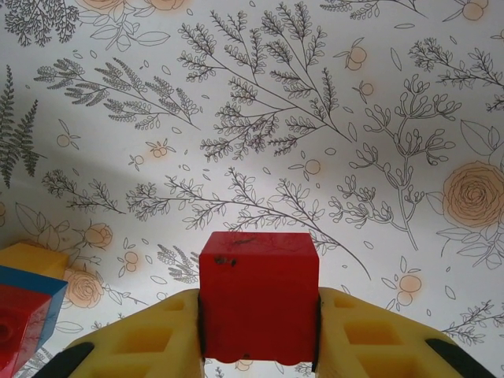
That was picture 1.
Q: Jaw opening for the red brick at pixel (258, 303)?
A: 0.031 m
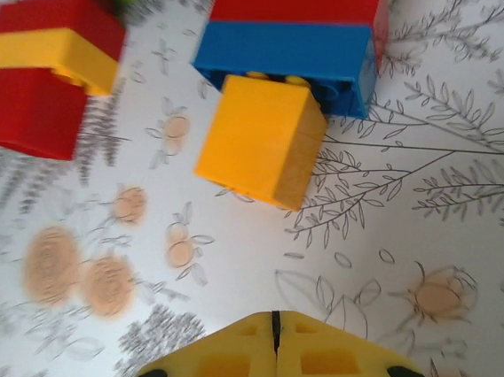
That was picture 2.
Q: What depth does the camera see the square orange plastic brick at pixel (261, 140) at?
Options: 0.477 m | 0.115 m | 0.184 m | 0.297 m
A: 0.115 m
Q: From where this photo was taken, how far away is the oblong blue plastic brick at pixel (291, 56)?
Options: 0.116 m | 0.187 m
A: 0.116 m
